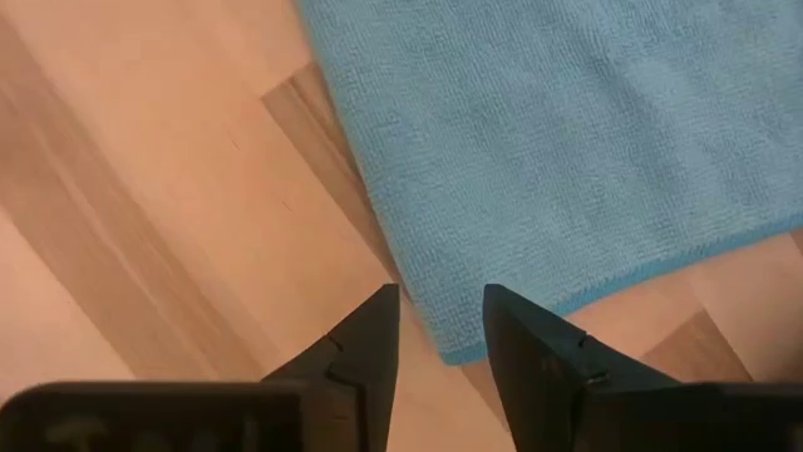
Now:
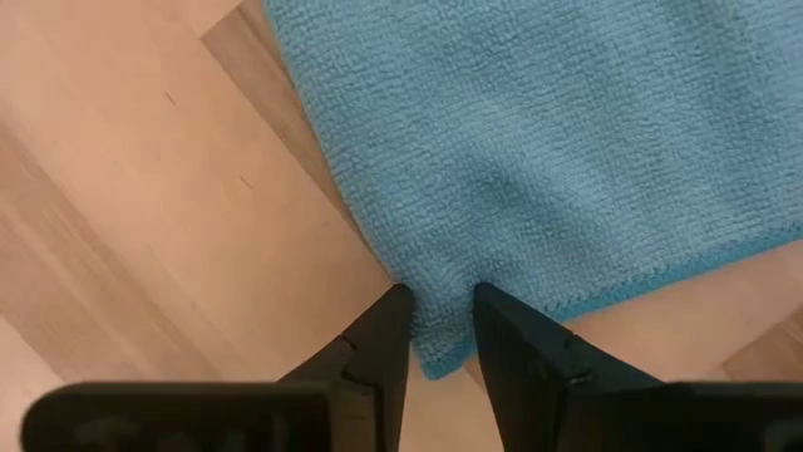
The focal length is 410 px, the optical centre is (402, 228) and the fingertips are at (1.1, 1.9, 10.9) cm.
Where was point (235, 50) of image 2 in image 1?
[287, 111]
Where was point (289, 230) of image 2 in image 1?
[318, 244]
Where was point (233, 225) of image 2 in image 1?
[276, 240]
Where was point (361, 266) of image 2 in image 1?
[373, 274]
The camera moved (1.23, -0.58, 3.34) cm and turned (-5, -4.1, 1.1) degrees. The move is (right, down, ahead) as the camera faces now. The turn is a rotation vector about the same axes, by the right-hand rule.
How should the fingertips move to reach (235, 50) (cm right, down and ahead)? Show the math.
Same point in image 1: (287, 111)
Lens distortion: small
With the camera's turn undone = (287, 111) rotated by (5, 4.1, -1.1) degrees = (313, 76)
Disparity in x = 313 - 235 = 78 px
Pixels from centre = 313 - 402 = -89 px
Depth = (focal length · move right - pixels from centre · move ahead) / disparity = (410 · 1.23 - (-89) · 3.34) / 78 = (504.3 - (-297.26)) / 78 = 801.56 / 78 = 10.3 cm
Right of the camera = (x - centre x) · depth / focal length = (235 - 402) · 10.3 / 410 = -4.2 cm
Down from the camera = (y - centre y) · depth / focal length = (50 - 228) · 10.3 / 410 = -4.5 cm
Offset = (right, down, depth) - fingertips = (-4.2, -4.5, 10.3) - (1.1, 1.9, 10.9) = (-5.3, -6.4, -0.6) cm
Between the fingers? no
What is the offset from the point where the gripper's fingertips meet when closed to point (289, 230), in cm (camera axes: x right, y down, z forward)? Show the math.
Same point in image 1: (318, 244)
Lens distortion: small
With the camera's turn undone = (318, 244) rotated by (5, 4.1, -1.1) degrees = (348, 210)
Disparity in x = 348 - 289 = 59 px
Pixels from centre = 348 - 402 = -54 px
Depth = (focal length · move right - pixels from centre · move ahead) / disparity = (410 · 1.23 - (-54) · 3.34) / 59 = (504.3 - (-180.36)) / 59 = 684.66 / 59 = 11.6 cm
Right of the camera = (x - centre x) · depth / focal length = (289 - 402) · 11.6 / 410 = -3.2 cm
Down from the camera = (y - centre y) · depth / focal length = (230 - 228) · 11.6 / 410 = 0.1 cm
Offset = (right, down, depth) - fingertips = (-3.2, 0.1, 11.6) - (1.1, 1.9, 10.9) = (-4.3, -1.8, 0.7) cm
Between the fingers? maybe
